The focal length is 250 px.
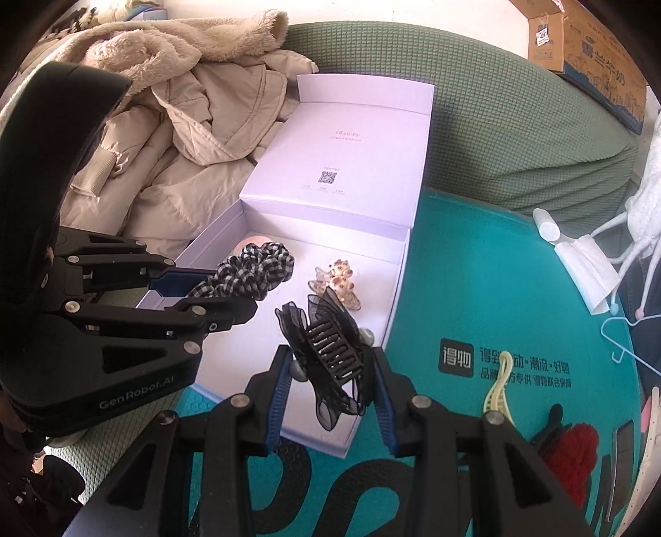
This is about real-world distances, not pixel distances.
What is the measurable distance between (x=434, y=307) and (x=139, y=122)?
47.2 centimetres

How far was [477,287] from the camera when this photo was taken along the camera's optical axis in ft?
0.908

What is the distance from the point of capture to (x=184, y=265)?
0.823 feet

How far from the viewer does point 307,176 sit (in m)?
0.301

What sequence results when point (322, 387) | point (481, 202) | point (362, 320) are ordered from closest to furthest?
point (322, 387)
point (362, 320)
point (481, 202)

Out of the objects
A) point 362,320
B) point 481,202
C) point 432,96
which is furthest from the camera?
point 481,202

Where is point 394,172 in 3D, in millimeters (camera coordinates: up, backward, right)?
(139, -283, 81)

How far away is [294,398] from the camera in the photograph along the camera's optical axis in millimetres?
204

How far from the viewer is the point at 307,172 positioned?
0.303 meters

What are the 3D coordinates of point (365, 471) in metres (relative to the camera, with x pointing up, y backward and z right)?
(-0.150, -0.162, 0.030)

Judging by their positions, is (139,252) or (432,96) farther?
(432,96)

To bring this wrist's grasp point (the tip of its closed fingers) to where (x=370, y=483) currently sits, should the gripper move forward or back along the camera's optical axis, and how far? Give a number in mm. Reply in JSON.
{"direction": "forward", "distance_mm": 26}

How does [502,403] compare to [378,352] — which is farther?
[502,403]

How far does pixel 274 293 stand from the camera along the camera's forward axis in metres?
0.278

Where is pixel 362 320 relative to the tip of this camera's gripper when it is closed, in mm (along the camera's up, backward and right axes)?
(1, -124, 34)

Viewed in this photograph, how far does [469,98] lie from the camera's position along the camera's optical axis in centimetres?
30.3

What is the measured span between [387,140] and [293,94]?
0.209m

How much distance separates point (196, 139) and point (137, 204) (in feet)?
0.422

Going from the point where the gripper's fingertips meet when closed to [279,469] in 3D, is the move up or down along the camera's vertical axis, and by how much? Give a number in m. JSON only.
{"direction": "down", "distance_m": 0.114}

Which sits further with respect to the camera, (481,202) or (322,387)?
(481,202)

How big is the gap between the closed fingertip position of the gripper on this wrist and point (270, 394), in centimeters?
5.1

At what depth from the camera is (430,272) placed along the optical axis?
29.7cm

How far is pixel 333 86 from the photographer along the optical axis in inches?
12.69

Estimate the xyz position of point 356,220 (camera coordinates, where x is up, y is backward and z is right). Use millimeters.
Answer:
(73, -280, 32)

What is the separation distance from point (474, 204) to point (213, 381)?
0.489 m

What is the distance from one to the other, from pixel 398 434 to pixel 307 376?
0.054 metres

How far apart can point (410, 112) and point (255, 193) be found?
0.895 ft
